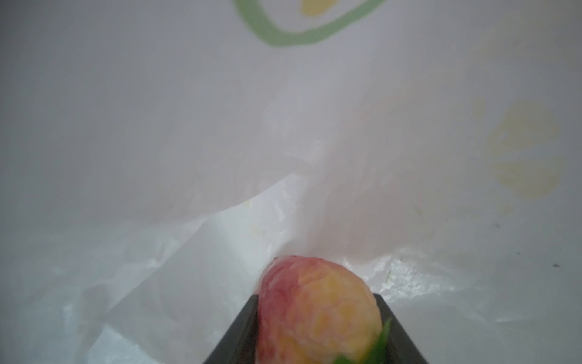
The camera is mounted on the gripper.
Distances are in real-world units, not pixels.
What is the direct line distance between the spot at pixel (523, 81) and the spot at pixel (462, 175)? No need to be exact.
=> 5 cm
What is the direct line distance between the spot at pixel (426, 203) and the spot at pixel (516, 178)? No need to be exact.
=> 4 cm
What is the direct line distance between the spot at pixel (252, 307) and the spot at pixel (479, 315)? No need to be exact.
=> 12 cm
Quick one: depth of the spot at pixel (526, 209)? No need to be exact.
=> 10 cm
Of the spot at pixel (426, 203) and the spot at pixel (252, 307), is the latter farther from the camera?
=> No
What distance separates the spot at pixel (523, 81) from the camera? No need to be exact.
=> 11 cm
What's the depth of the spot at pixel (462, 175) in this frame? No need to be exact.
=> 11 cm
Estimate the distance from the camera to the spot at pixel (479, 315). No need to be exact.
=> 11 cm
